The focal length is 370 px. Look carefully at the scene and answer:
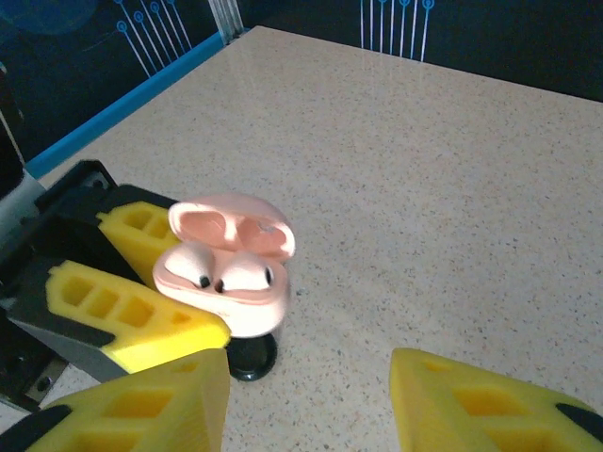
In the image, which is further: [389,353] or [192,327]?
[389,353]

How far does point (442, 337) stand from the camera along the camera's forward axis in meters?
0.320

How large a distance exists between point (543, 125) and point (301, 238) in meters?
0.331

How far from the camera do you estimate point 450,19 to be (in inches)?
20.03

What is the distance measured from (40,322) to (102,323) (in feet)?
0.063

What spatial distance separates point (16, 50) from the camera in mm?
543

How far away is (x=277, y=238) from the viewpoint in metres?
0.132

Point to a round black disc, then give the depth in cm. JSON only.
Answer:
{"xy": [250, 355], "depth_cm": 31.9}

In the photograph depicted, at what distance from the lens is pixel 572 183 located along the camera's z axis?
39.4 cm

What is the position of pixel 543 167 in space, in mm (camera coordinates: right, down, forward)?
(271, -71, 412)

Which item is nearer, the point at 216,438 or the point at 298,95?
the point at 216,438

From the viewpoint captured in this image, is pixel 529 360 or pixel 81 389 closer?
pixel 529 360

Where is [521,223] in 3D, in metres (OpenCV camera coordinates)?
(0.223, -0.006, 0.374)

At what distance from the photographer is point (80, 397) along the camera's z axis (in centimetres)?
6.7

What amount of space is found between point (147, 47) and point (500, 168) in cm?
64.6

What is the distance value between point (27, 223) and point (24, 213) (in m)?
0.014

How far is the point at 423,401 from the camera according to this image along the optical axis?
2.71 inches

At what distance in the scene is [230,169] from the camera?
1.632 ft

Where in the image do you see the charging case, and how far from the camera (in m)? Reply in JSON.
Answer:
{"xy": [245, 306], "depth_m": 0.122}
